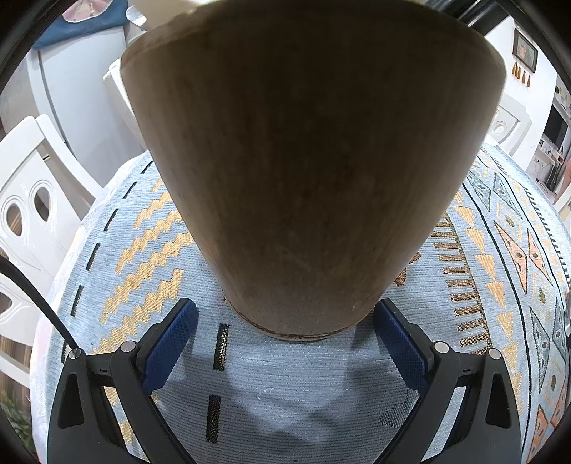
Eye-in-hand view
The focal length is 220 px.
I'm checking: the spot at (400, 338) further than 5cm from the camera? yes
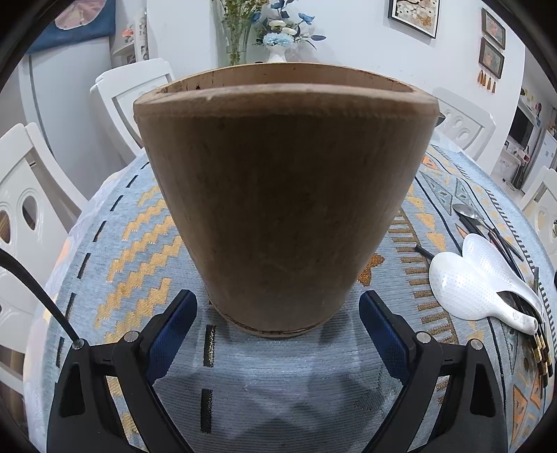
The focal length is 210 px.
I'm checking: the spot at (219, 153) further than 8cm from the camera? no
